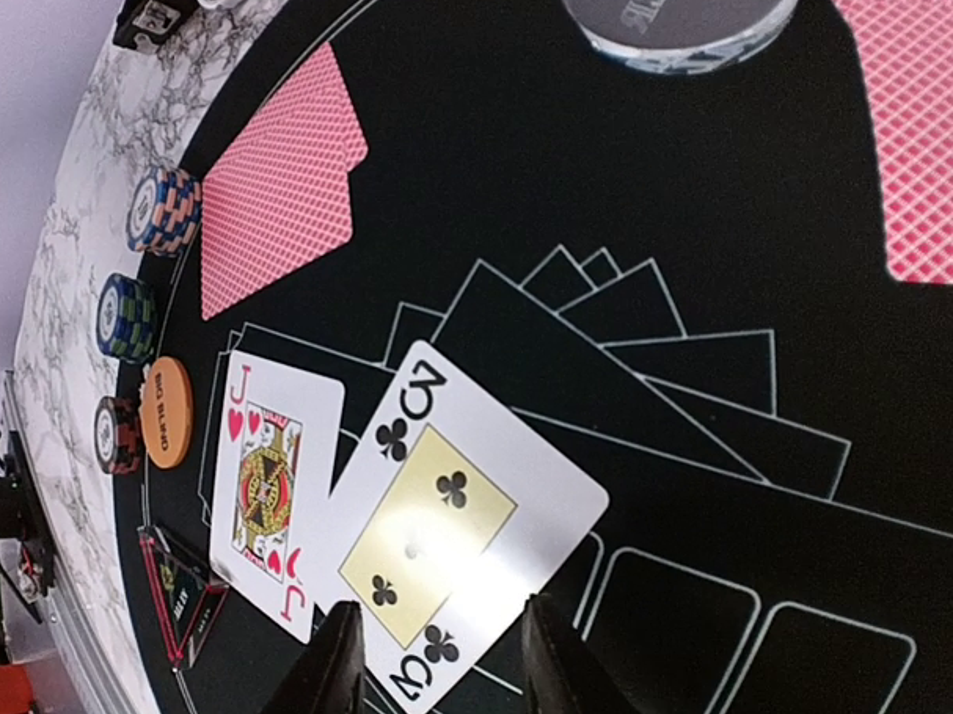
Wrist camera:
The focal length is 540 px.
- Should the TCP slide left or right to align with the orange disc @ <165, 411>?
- My answer: left.
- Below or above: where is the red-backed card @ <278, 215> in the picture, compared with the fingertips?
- The red-backed card @ <278, 215> appears above the fingertips in the picture.
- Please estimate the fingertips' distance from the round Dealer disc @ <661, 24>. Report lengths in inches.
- About 5.2 in from the round Dealer disc @ <661, 24>.
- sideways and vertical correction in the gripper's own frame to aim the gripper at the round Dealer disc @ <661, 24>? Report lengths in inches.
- To line the gripper up with the round Dealer disc @ <661, 24> in its own frame, it should move 1.9 in to the right and 4.3 in up.
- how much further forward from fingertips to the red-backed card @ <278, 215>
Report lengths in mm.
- Roughly 122 mm.
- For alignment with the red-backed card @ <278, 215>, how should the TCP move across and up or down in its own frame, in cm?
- In the gripper's own frame, pointing the fingers straight at the red-backed card @ <278, 215> calls for a shift of 5.6 cm to the left and 5.0 cm up.
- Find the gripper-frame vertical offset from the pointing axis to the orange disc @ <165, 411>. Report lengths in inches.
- The TCP, moving up or down in gripper coordinates to center on the orange disc @ <165, 411>, needs to go 1.2 in down.
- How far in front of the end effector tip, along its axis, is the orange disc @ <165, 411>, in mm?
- The orange disc @ <165, 411> is 120 mm ahead.
